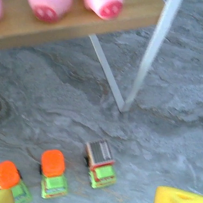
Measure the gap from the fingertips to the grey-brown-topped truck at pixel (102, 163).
6 inches
